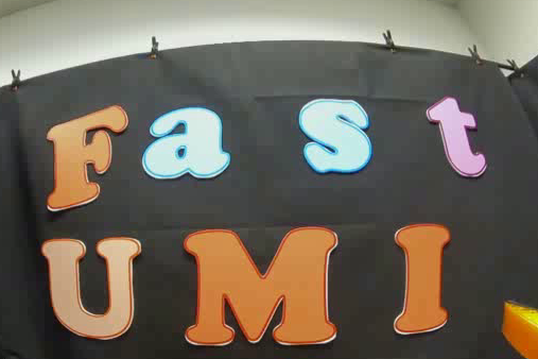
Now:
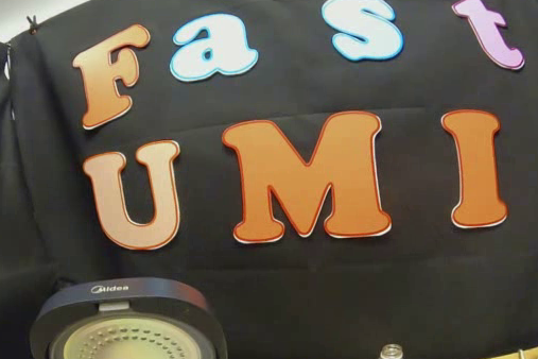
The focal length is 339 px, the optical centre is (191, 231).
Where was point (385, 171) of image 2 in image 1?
[336, 285]
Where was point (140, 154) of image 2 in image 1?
[101, 247]
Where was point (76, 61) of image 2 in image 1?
[51, 133]
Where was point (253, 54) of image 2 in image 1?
[225, 158]
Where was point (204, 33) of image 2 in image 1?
[181, 127]
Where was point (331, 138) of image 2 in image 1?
[288, 253]
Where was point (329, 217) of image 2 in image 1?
[278, 326]
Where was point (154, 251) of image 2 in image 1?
[105, 341]
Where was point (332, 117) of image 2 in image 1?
[292, 231]
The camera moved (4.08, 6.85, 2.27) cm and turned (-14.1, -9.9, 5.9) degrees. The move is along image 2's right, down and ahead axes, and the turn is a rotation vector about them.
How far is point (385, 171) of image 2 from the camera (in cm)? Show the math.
Same point in image 1: (336, 285)
Lens distortion: too large to triangulate
Estimated depth: about 63.2 cm
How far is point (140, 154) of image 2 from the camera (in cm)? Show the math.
Same point in image 1: (101, 247)
Lens distortion: too large to triangulate
Estimated depth: about 87.8 cm
